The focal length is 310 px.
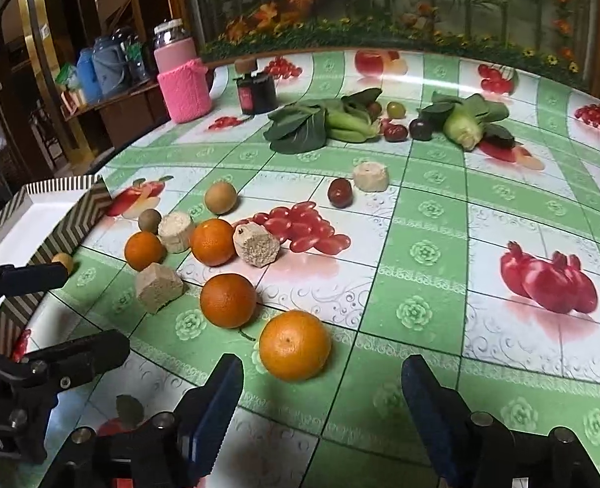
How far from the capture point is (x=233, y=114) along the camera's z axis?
45.5cm

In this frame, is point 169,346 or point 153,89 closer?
point 169,346

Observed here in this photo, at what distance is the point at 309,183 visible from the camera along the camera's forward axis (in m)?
0.263

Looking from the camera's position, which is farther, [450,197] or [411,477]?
[450,197]

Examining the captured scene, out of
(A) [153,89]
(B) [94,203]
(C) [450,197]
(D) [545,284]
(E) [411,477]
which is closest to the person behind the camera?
(E) [411,477]

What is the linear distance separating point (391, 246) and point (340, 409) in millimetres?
112

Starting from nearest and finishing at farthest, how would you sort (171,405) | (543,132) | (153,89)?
1. (171,405)
2. (543,132)
3. (153,89)

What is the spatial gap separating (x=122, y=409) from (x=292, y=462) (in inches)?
3.96

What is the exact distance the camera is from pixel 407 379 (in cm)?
9.8

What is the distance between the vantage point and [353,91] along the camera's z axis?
0.457 m

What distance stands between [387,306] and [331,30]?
50.06 inches

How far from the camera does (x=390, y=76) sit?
43.9 centimetres

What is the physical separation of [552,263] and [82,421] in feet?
1.096

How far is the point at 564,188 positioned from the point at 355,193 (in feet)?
0.776

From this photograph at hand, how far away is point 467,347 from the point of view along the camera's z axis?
0.451ft

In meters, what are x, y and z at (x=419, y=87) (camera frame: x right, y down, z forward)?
(0.185, -0.259, 0.421)

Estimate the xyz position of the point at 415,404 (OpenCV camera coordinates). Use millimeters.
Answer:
(39, 54, 88)

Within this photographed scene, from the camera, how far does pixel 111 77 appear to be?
1.179 metres

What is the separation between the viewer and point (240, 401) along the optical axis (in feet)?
0.440

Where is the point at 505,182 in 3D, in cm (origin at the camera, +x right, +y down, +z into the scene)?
(19.5, -6.6, 24.3)

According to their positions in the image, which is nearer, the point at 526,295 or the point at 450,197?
the point at 526,295

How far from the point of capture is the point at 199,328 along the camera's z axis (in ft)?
0.557

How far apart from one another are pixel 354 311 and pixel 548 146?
390mm
